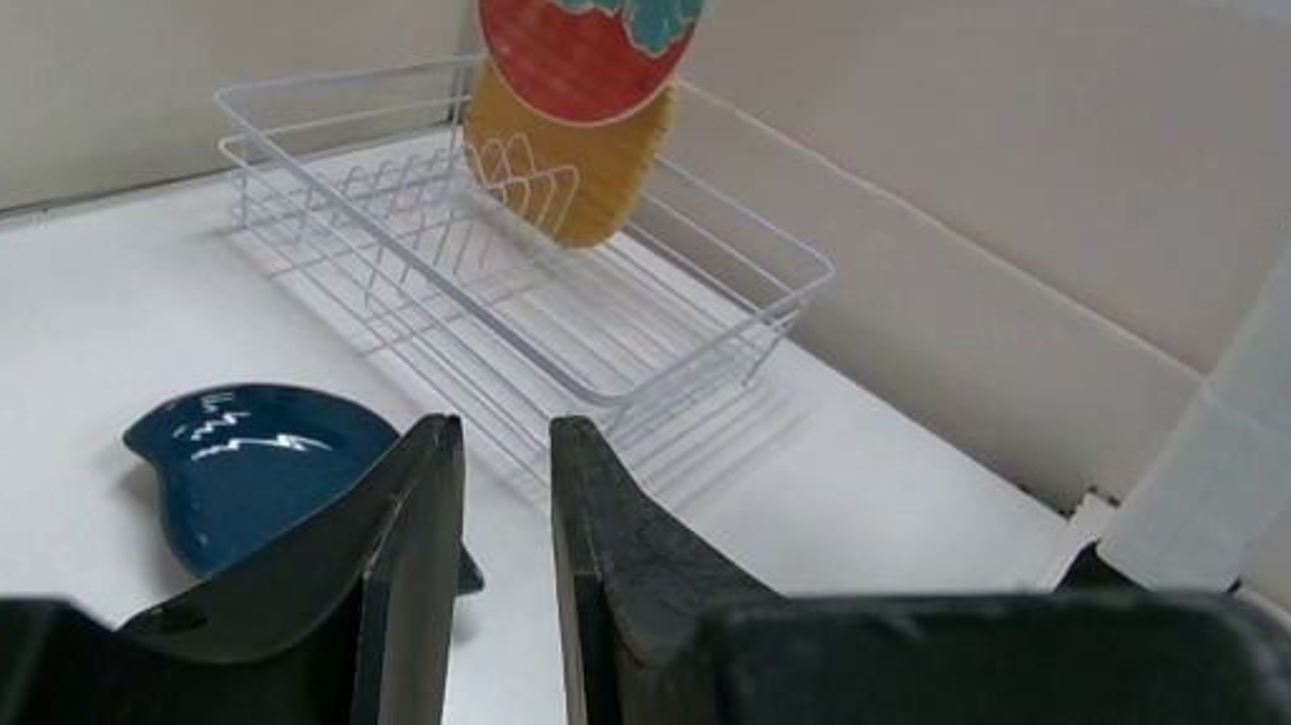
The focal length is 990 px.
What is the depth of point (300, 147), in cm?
95.5
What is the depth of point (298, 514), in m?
0.55
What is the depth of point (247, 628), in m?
0.07
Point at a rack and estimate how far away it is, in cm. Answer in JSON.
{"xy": [637, 333], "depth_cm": 82.9}
